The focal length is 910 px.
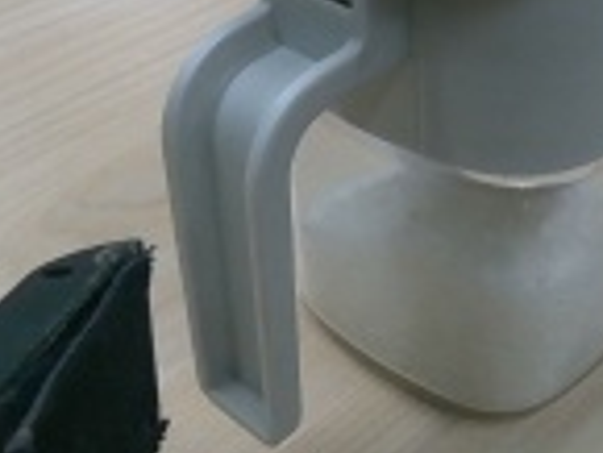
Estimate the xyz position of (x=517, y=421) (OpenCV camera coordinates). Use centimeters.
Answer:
(4.5, 4.1, 18.5)

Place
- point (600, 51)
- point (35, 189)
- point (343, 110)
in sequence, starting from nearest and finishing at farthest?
point (600, 51), point (343, 110), point (35, 189)

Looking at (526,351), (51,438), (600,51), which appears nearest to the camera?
(51,438)

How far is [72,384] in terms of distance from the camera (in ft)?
0.265

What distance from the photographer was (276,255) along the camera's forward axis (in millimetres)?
137

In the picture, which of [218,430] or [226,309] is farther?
[218,430]

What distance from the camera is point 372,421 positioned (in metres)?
0.189

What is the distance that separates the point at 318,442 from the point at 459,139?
78mm

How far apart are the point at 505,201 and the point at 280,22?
0.161 feet

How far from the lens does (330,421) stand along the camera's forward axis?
19.0cm

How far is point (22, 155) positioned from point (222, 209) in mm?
149

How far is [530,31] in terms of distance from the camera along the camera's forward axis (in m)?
0.125

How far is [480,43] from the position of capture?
128 mm

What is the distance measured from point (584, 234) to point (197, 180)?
0.073 meters

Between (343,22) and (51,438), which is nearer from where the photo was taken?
(51,438)

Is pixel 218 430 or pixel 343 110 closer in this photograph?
pixel 343 110

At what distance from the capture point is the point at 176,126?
5.40 inches

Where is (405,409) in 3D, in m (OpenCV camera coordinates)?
(0.022, 0.039, 0.191)

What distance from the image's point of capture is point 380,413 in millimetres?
191

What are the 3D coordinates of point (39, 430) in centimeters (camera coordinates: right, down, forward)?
(-2.0, 1.6, 7.5)

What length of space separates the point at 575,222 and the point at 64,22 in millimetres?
227

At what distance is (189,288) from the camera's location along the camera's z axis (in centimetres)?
15.6

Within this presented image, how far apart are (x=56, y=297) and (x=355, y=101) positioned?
73 mm
